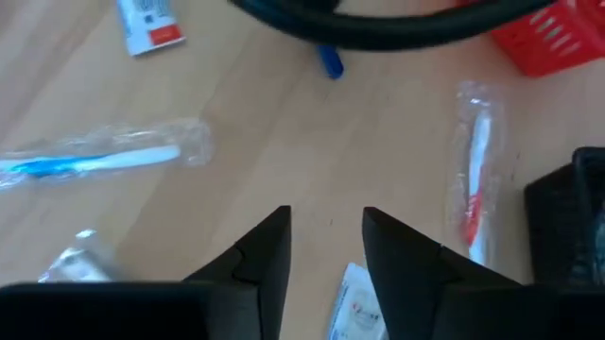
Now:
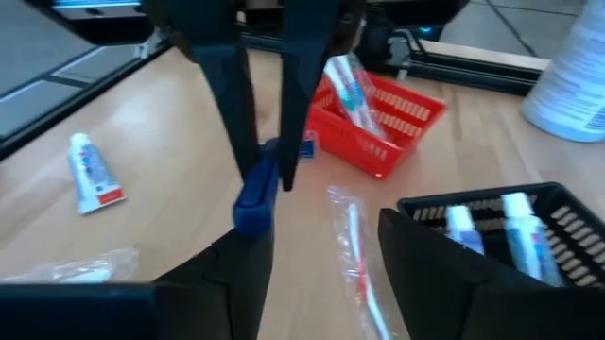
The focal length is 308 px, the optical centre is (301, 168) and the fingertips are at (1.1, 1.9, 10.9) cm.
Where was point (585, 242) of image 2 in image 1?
out of view
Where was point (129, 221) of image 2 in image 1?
[193, 74]
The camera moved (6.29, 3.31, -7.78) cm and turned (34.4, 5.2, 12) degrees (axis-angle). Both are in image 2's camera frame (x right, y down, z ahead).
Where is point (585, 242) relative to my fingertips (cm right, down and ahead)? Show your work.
Same point in image 1: out of view, so can't triangulate
Depth ≈ 23.8 cm
Right of the camera ≈ 22.3 cm
Down from the camera ≈ 5.8 cm
From the fingertips = (right, down, depth) - fingertips = (22.3, 5.8, 23.8) - (1.1, 1.9, 10.9) = (21.2, 3.9, 12.9) cm
If I closed now, would that point be between the fingertips? no
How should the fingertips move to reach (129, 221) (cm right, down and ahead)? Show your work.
Same point in image 1: (193, 74)
Lens distortion: small
With the camera's turn undone = (193, 74) rotated by (-34.4, -5.2, -12) degrees = (159, 294)
Shift in y = 294 - 221 = 73 px
Pixels from centre = 294 - 168 = 126 px
Depth = (focal length × move down - pixels from centre × move ahead) / shift = (308 × 3.31 - 126 × (-7.78)) / 73 = (1019.48 - (-980.28)) / 73 = 1999.76 / 73 = 27.4 cm
Right of the camera ≈ -15.5 cm
Down from the camera ≈ 4.8 cm
From the fingertips = (right, down, depth) - fingertips = (-15.5, 4.8, 27.4) - (1.1, 1.9, 10.9) = (-16.6, 2.9, 16.5) cm
If I closed now, would that point be between the fingertips? no
